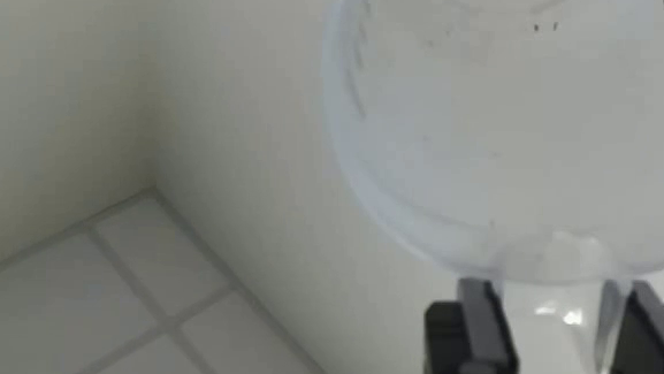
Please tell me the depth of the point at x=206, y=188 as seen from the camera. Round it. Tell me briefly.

Approximately 136 centimetres.

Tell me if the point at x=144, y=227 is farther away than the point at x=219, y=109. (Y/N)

Y

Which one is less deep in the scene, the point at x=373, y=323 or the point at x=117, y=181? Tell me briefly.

The point at x=373, y=323, by the look of it.

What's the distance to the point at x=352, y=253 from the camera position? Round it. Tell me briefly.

Somewhere near 109 centimetres.

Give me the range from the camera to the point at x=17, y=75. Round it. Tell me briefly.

About 117 centimetres.

